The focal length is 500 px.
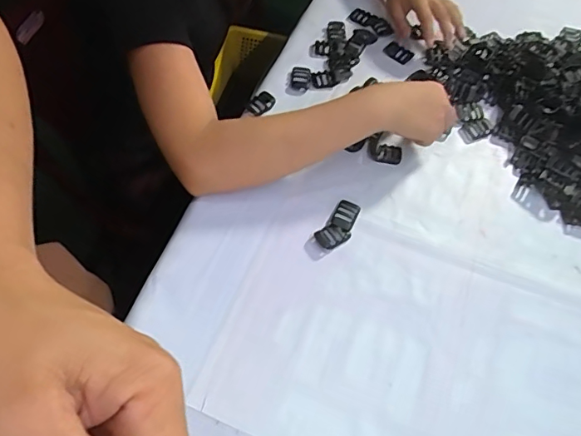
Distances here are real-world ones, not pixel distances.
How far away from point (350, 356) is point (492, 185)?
29.1 centimetres

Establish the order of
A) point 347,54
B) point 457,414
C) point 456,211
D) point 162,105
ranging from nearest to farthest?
1. point 457,414
2. point 162,105
3. point 456,211
4. point 347,54

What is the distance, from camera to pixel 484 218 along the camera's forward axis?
1.912 ft

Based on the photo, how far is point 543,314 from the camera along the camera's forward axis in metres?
0.52

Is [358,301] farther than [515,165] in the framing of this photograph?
No

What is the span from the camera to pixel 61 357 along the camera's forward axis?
14.8 cm

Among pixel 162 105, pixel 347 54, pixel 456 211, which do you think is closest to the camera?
pixel 162 105

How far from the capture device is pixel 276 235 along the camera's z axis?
53.3 cm

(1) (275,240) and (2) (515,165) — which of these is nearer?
(1) (275,240)

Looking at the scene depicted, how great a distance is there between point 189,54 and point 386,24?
331 mm

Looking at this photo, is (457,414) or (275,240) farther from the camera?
(275,240)

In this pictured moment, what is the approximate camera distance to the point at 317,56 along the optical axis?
685 millimetres

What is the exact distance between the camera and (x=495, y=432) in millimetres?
454

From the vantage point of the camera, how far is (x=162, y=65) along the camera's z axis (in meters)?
0.52

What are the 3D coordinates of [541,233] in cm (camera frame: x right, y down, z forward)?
(29.0, 1.8, 57.6)

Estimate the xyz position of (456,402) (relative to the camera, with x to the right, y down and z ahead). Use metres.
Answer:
(0.155, 0.172, 0.465)

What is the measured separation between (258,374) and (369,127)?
27.3 cm

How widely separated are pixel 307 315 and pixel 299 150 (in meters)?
0.17

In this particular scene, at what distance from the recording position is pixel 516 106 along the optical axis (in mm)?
643

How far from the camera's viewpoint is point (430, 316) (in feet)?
1.65

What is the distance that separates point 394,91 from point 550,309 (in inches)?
11.25

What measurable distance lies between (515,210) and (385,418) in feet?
0.99

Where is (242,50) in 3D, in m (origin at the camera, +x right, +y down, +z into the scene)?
(-0.091, -0.315, 0.937)
